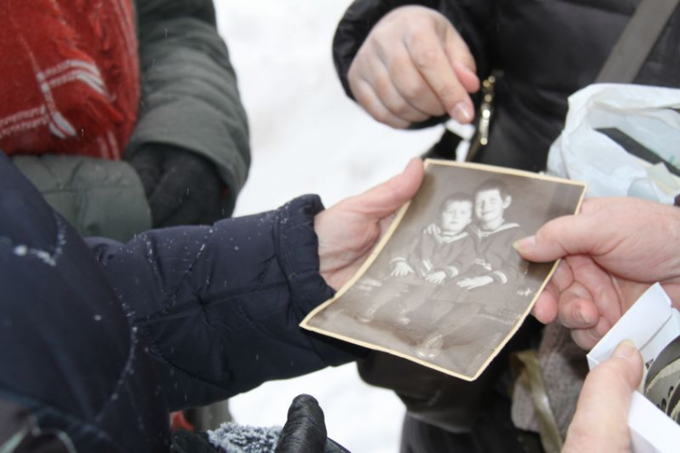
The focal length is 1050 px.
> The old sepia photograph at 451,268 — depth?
~0.747 m
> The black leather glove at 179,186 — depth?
~0.854 m
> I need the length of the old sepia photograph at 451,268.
~0.181 m
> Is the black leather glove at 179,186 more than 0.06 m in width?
yes
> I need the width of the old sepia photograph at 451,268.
~0.117 m
